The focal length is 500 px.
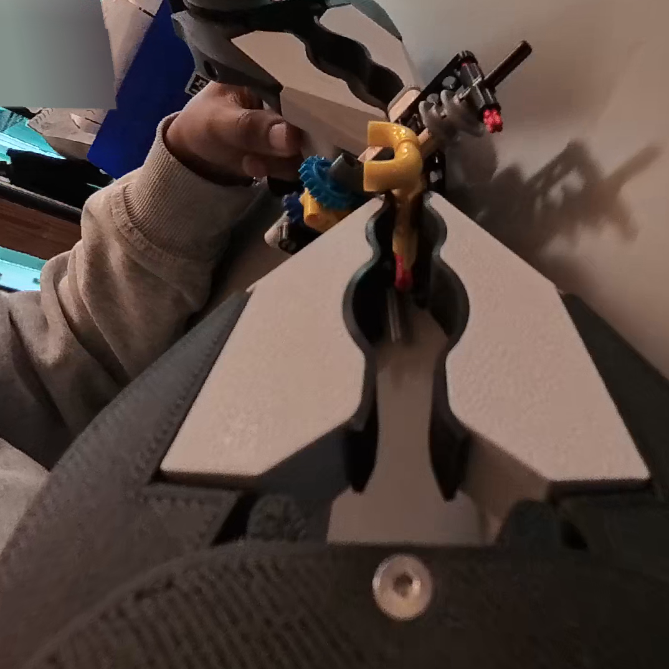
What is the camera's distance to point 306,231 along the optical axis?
0.599ft

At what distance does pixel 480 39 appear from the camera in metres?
0.20

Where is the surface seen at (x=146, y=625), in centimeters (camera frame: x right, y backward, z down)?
(-1.7, -5.6, 2.6)

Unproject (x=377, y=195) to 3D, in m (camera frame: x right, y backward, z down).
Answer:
(0.012, -0.123, -0.036)

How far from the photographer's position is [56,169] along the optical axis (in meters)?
2.12

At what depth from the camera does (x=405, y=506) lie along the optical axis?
0.18m

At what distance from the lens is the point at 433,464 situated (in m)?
0.09

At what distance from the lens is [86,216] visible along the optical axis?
1.215 feet

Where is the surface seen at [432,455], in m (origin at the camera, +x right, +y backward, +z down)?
(0.017, -0.084, 0.018)

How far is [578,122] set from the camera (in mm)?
147

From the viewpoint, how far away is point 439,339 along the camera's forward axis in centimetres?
18.0

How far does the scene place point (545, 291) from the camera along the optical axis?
90mm
